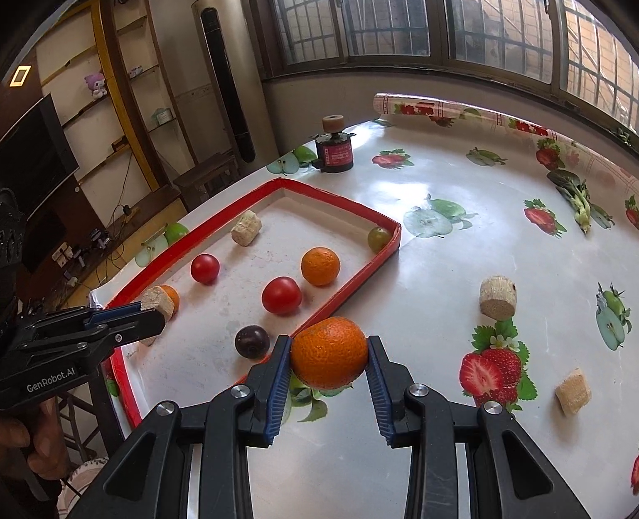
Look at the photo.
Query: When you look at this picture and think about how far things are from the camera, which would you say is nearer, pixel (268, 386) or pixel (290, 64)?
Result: pixel (268, 386)
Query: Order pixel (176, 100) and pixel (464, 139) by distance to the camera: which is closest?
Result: pixel (464, 139)
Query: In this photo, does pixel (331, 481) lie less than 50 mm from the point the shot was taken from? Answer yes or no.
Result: no
